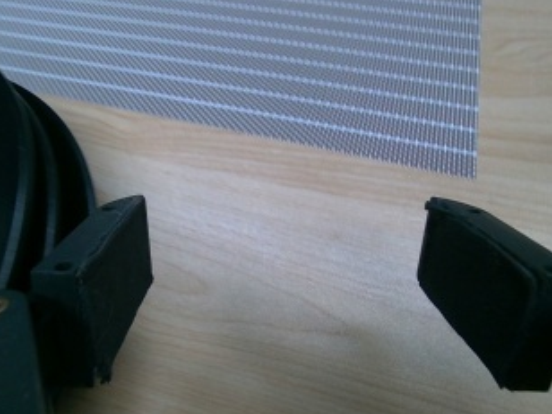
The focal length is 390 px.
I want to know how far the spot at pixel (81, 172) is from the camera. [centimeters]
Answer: 12.3
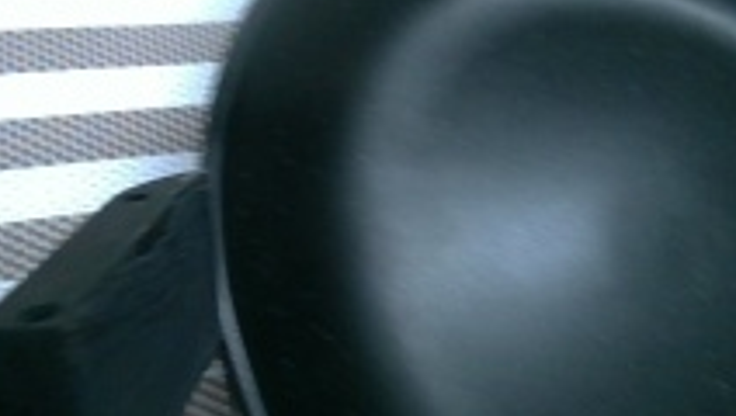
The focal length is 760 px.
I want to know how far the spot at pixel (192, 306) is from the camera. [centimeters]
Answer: 8.9
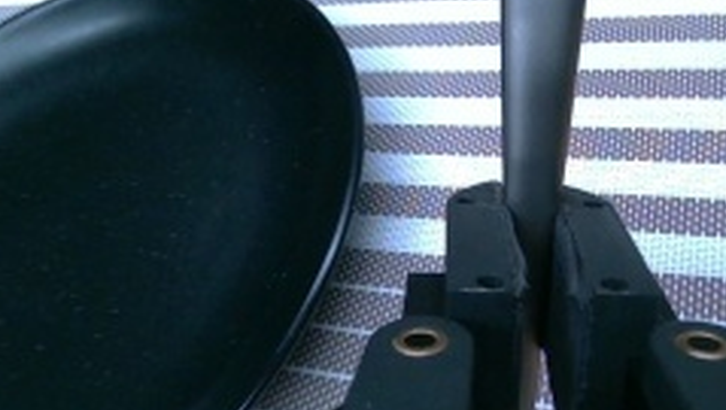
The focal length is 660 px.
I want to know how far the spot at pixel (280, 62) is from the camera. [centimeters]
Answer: 22.2
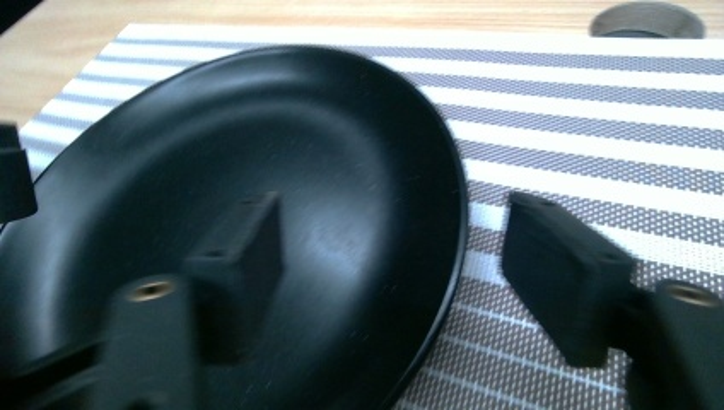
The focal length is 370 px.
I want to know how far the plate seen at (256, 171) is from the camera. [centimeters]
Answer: 18.4
